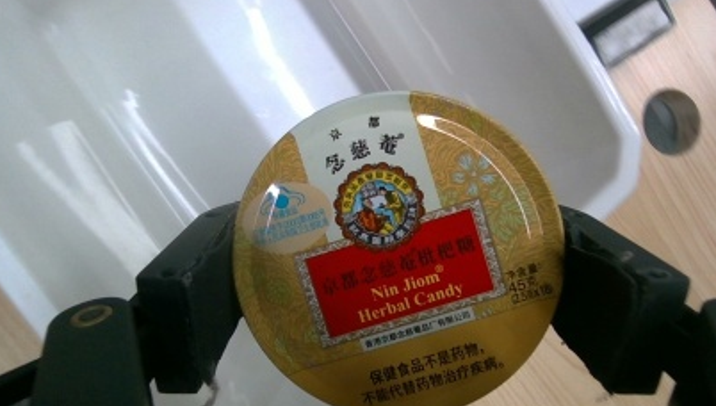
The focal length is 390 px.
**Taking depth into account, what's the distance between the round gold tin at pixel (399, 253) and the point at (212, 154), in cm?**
18.1 centimetres

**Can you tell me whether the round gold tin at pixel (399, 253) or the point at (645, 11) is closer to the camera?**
the round gold tin at pixel (399, 253)

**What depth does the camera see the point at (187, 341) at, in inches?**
2.7 inches

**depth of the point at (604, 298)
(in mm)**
73 millimetres

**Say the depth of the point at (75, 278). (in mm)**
212 millimetres

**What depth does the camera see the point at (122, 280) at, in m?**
0.216 metres

